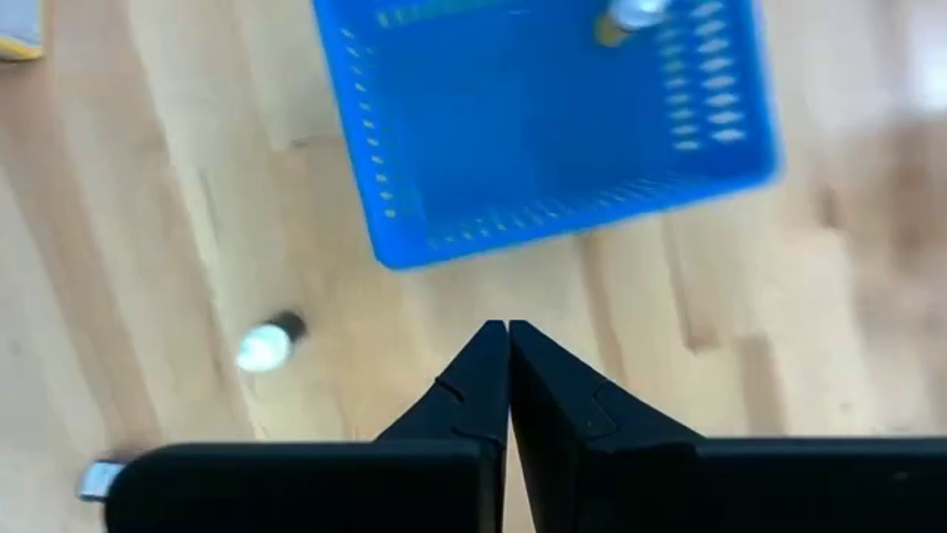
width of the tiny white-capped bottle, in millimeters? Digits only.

19

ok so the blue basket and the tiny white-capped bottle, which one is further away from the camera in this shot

blue basket

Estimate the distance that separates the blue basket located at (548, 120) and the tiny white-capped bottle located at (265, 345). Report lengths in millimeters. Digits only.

161

